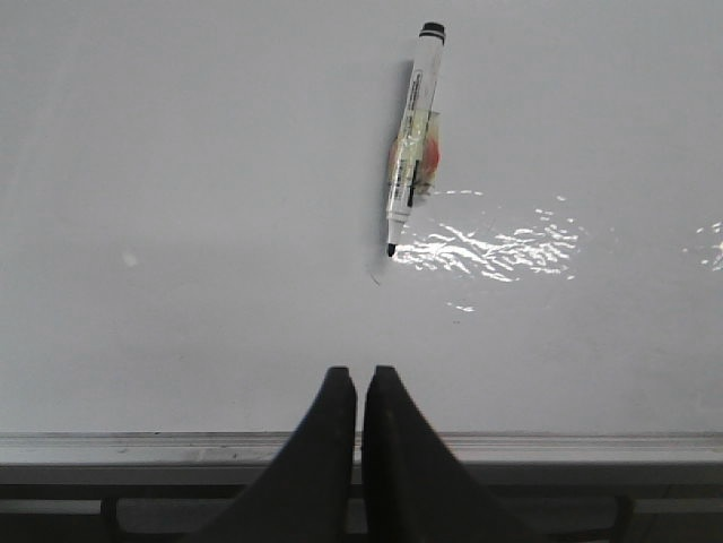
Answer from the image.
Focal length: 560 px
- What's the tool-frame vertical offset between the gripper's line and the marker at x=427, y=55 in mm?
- 63 millimetres up
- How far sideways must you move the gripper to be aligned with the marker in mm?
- 41 millimetres to the right
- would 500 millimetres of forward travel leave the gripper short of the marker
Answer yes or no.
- no
